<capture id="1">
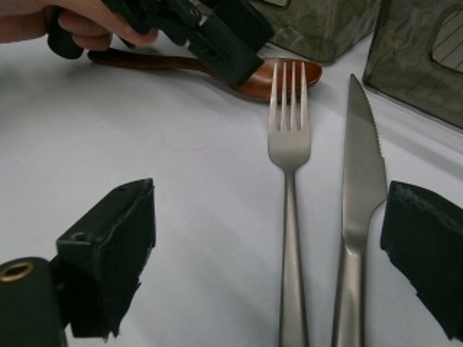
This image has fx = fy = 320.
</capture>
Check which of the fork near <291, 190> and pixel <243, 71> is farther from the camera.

Pixel <243, 71>.

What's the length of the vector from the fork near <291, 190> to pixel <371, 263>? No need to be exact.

49 mm.

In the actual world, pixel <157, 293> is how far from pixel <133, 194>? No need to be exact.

72 mm.

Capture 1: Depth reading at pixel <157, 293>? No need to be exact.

136 mm.

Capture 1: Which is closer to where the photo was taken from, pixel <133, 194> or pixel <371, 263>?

Pixel <133, 194>.

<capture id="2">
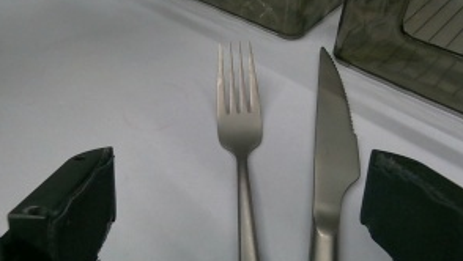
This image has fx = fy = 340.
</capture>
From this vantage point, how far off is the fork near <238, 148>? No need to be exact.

176 mm.

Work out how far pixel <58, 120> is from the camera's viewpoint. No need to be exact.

197 mm.

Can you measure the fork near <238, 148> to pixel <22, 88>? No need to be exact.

153 mm.

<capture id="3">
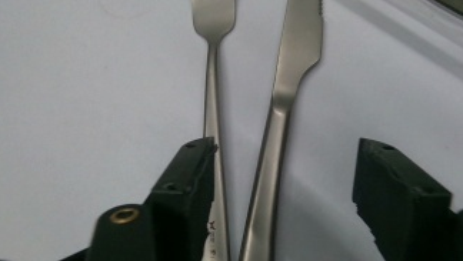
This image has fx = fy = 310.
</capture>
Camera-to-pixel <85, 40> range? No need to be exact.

177 mm.

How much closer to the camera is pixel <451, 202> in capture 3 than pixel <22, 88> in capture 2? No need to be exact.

153 mm.

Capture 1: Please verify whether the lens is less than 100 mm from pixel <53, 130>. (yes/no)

No.

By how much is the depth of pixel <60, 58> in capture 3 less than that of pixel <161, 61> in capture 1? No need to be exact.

59 mm.

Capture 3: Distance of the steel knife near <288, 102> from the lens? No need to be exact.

143 mm.

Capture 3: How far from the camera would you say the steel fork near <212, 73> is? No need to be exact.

157 mm.

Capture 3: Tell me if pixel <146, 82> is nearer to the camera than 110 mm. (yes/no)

No.

